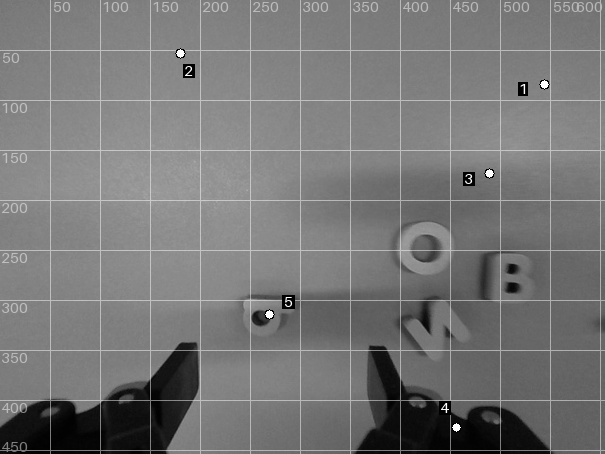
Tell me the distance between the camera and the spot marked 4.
About 10.6cm.

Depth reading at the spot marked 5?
About 23.3cm.

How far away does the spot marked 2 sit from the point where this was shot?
About 22.2cm.

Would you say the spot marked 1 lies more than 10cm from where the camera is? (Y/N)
Y.

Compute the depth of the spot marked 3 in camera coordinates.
About 22.3cm.

